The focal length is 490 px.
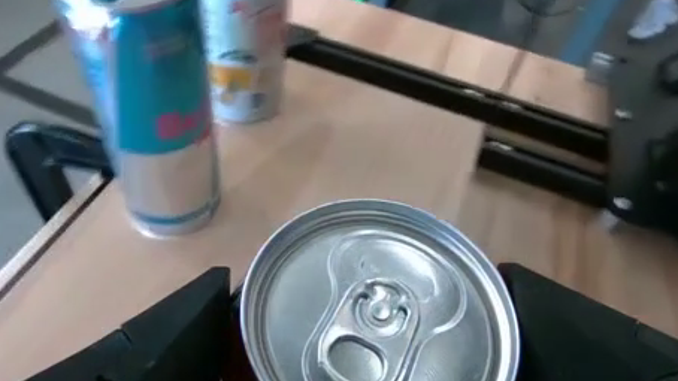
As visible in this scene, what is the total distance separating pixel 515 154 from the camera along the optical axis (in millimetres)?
333

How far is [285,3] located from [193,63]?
89 millimetres

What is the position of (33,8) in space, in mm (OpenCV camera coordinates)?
(-1169, -697, 1811)

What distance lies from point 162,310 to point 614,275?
0.307 meters

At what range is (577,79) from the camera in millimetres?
401

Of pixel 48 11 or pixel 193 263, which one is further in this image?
pixel 48 11

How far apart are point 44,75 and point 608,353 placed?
1.876 metres

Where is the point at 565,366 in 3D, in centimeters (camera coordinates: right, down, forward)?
(3.6, 2.8, 7.8)

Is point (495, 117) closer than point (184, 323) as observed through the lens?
No

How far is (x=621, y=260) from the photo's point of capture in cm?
31.6

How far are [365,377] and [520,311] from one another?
33 millimetres

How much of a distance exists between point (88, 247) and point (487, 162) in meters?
0.253

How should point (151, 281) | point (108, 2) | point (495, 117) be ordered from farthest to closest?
point (495, 117) → point (151, 281) → point (108, 2)

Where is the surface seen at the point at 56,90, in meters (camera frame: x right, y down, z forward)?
(-0.928, -0.328, 1.550)

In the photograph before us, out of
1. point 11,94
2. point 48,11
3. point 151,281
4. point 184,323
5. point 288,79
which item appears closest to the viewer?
point 184,323

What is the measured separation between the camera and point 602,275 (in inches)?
12.07

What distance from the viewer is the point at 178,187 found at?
8.49 inches

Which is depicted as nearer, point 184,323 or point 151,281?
point 184,323

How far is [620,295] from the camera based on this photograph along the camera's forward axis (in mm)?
299

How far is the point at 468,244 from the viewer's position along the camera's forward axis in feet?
0.304

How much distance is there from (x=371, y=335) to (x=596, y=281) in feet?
0.895

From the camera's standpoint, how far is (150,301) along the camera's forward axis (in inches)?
8.46

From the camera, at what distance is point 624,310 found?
29.3 centimetres
